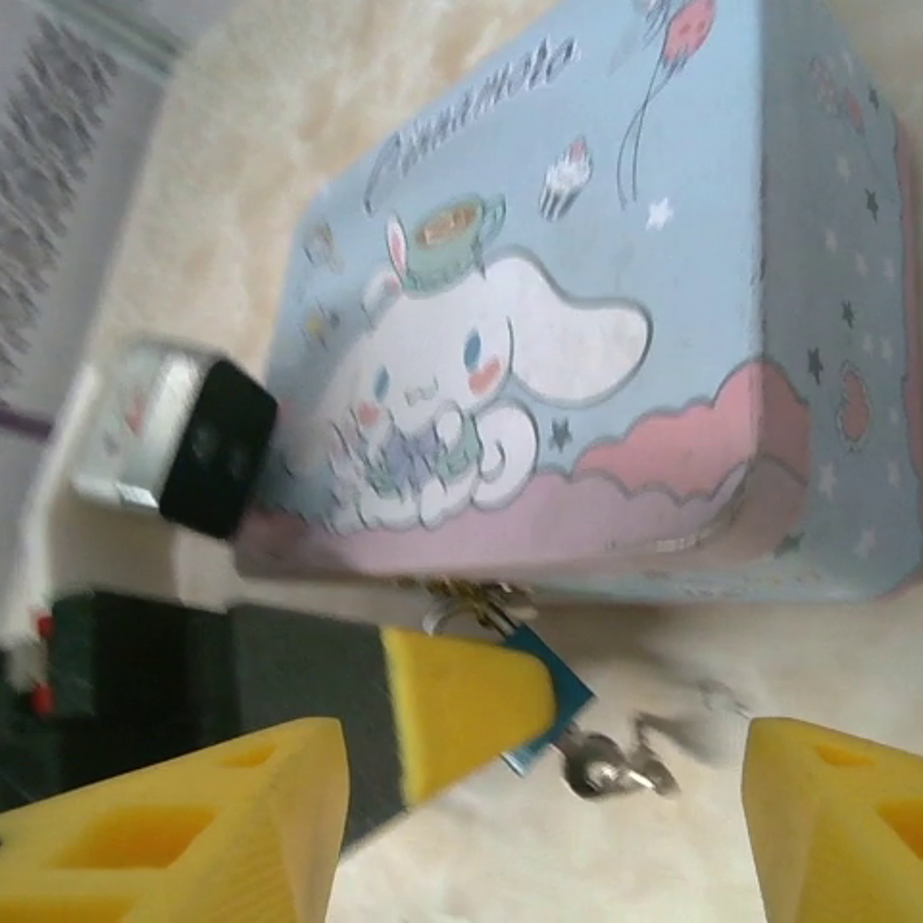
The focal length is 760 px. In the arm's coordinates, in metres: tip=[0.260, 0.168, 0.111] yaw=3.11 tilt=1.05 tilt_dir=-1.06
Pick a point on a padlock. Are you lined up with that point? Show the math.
Padlock: pixel (562, 675)
Where the gripper would land if lowered vertically: (854, 763)
Error right in the image ≈ -0.048 m
Error up in the image ≈ 0.020 m
Image right, in the arm's axes = (cos(yaw), sin(yaw)) = (cos(3.11), sin(3.11)) = (-1.000, 0.032)
Image up, in the arm's axes = (-sin(yaw), cos(yaw)) = (-0.032, -1.000)
Move = error right · image right + error up · image up = -0.048 · (-1.000, 0.032) + 0.020 · (-0.032, -1.000) = (0.047, -0.022) m
New position = tip + move = (0.260, 0.168) + (0.047, -0.022) = (0.307, 0.146) m
Length of the move = √(0.047² + (-0.022)²) = 0.052 m
Lined up (within 0.02 m)? 0.052 ≥ 0.02, so no
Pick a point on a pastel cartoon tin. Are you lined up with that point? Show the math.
Pastel cartoon tin: pixel (695, 289)
Where the gripper would land if lowered vertically: (854, 763)
Error right in the image ≈ 0.017 m (as if seen from straight overhead; perspective puts the point's pixel left of the landing spot)
Error up in the image ≈ 0.071 m
Image right, in the arm's axes = (cos(yaw), sin(yaw)) = (cos(3.11), sin(3.11)) = (-1.000, 0.032)
Image up, in the arm's axes = (-sin(yaw), cos(yaw)) = (-0.032, -1.000)
Move = error right · image right + error up · image up = 0.017 · (-1.000, 0.032) + 0.071 · (-0.032, -1.000) = (-0.019, -0.070) m
New position = tip + move = (0.260, 0.168) + (-0.019, -0.070) = (0.241, 0.098) m
Length of the move = √((-0.019)² + (-0.070)²) = 0.073 m
Lined up (within 0.02 m)? 0.073 ≥ 0.02, so no
